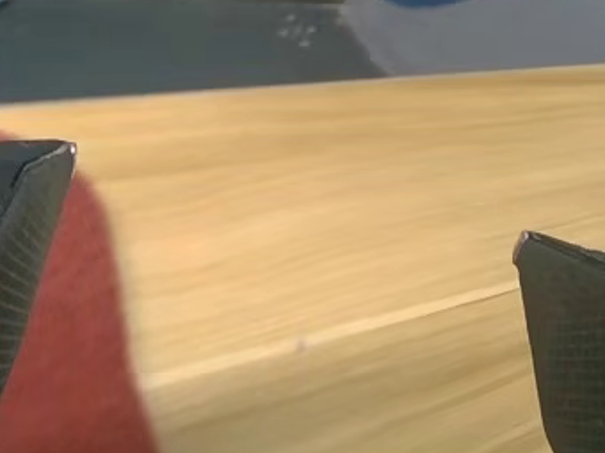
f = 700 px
Q1. Who's closer to the camera, the point at 289,329 or the point at 559,405?
[A] the point at 559,405 [B] the point at 289,329
A1. A

Q2. What's the camera's distance to the point at 438,192?
[A] 14 centimeters [B] 28 centimeters [C] 57 centimeters
A2. B

Q3. please estimate depth for the point at 112,409
[A] 5 centimeters [B] 9 centimeters [C] 19 centimeters
A3. C

